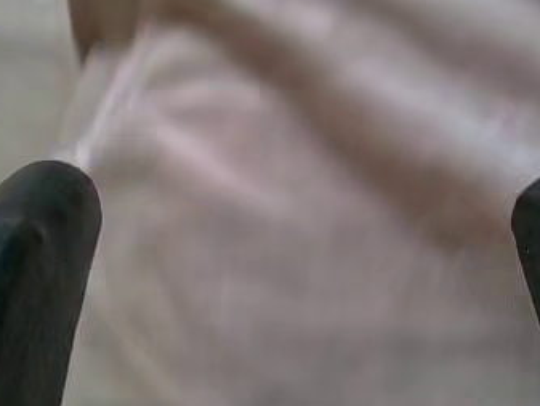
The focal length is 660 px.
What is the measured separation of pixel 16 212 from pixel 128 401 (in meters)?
0.077

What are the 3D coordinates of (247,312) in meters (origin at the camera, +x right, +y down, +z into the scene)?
(-0.005, 0.023, 0.140)

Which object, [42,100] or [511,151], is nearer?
[511,151]

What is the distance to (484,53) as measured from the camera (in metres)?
0.153

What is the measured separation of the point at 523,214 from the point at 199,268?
7.3 centimetres

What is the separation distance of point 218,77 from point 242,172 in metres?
0.026

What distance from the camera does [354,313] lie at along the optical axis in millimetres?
138

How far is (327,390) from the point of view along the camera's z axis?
0.135 metres

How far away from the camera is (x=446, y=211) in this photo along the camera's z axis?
142 mm

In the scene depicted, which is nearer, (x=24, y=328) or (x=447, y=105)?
(x=24, y=328)

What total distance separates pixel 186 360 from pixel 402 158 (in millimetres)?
65

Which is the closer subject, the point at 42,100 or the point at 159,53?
the point at 159,53

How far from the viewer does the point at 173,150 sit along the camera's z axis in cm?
15.6

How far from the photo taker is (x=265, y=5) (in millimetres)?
157

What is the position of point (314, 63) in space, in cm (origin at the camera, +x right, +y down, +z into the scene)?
(1.1, -3.3, 15.1)

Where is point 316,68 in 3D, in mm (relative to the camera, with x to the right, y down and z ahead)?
(11, -32, 151)

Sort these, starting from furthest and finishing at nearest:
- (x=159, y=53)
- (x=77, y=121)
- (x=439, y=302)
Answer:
(x=77, y=121) > (x=159, y=53) > (x=439, y=302)

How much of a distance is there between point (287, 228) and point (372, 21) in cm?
5.5

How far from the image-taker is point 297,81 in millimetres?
151

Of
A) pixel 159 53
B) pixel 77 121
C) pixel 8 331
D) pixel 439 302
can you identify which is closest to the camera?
pixel 8 331

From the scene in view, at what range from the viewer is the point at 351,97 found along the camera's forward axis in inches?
5.84

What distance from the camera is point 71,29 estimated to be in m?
0.254

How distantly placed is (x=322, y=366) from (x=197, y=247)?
0.038m
